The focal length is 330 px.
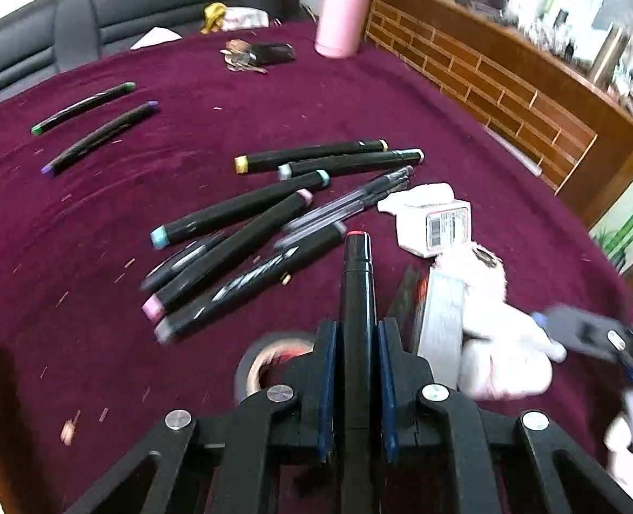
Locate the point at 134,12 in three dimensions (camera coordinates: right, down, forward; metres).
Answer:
(-0.713, -0.887, 0.845)

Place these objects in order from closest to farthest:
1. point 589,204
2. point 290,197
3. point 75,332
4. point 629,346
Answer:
point 629,346
point 75,332
point 290,197
point 589,204

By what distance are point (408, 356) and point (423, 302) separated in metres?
0.11

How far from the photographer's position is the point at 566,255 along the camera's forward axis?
10.67 inches

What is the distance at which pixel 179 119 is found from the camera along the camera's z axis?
0.31 meters

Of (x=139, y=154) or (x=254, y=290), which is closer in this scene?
(x=254, y=290)

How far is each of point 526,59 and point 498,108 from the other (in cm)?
17.9

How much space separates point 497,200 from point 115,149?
0.40 meters

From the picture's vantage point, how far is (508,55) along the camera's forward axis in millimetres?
668

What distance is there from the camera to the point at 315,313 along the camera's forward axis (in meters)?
0.21

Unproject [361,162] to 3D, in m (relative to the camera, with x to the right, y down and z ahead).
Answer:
(0.039, -0.086, 0.291)

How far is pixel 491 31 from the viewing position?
2.190 ft

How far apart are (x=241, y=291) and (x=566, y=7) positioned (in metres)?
1.10

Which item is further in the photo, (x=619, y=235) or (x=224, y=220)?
(x=619, y=235)

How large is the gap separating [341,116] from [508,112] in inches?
27.51

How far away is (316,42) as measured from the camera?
0.45 meters

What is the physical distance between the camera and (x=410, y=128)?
0.36 meters

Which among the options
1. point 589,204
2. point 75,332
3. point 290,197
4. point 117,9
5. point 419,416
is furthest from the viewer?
point 117,9

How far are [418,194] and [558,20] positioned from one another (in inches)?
36.05

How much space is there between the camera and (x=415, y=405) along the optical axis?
0.07 meters

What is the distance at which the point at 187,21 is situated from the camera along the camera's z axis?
982 millimetres

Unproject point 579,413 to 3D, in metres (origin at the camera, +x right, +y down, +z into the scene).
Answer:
(0.201, 0.127, 0.178)

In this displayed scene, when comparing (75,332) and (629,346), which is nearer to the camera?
(629,346)
